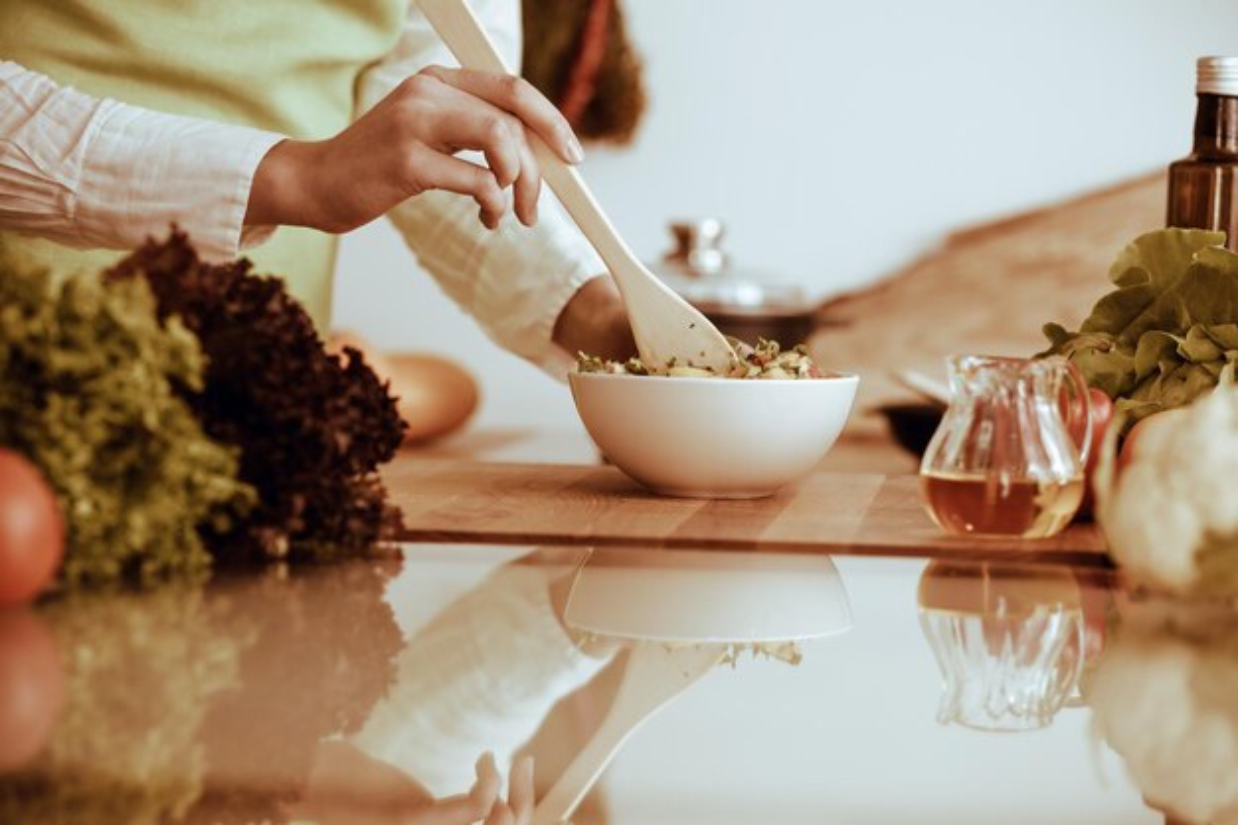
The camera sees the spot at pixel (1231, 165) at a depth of 4.9 ft.
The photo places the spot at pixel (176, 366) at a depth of 3.6 ft.
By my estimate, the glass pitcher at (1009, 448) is 4.1 ft from the camera.
